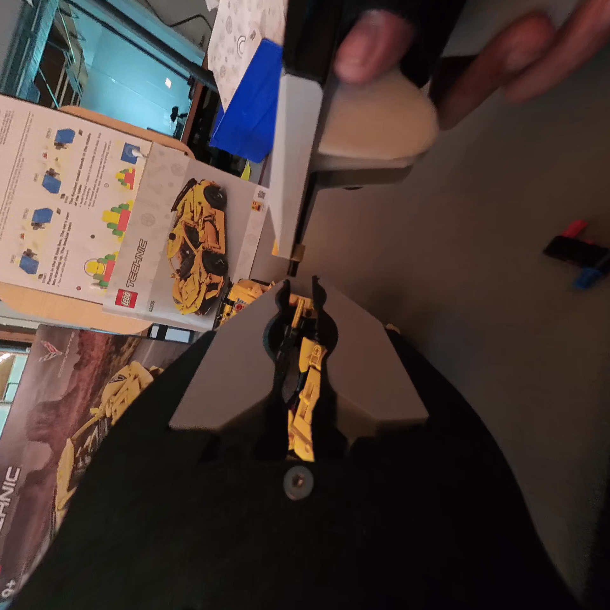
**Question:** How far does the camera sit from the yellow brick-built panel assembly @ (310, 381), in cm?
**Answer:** around 16.6 cm

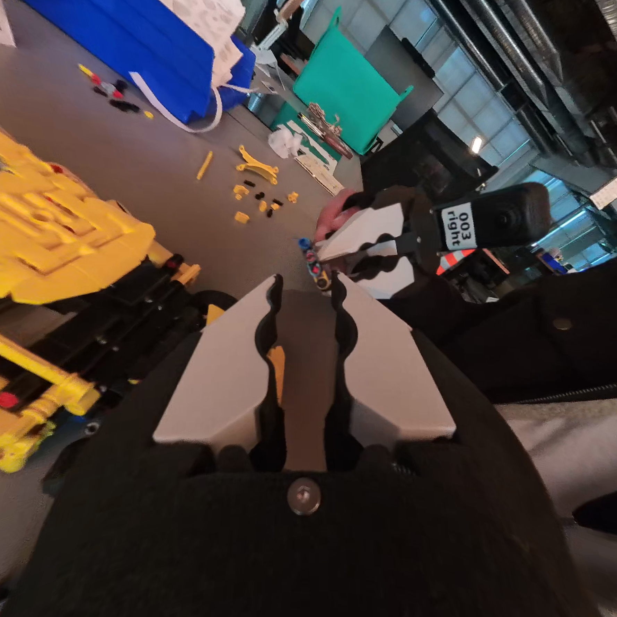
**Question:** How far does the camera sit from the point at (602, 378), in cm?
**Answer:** around 25.5 cm

